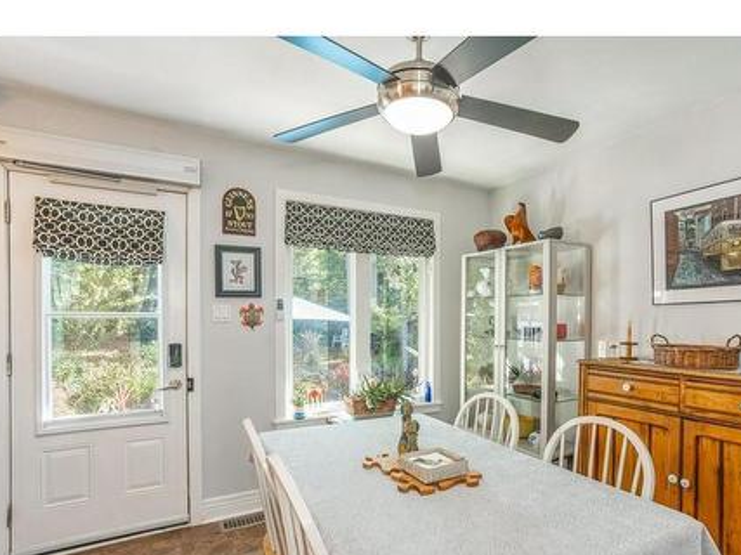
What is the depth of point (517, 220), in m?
3.150
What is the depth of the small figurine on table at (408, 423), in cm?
165.3
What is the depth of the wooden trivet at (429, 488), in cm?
142.0
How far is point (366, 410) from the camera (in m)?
3.016
